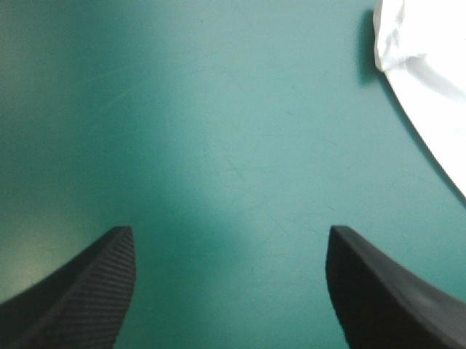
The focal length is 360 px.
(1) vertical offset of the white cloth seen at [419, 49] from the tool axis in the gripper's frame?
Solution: You'd move 4.9 cm up.
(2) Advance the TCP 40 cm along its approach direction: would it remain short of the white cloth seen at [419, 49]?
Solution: no
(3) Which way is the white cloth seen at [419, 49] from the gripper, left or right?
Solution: Going by the photo, right.
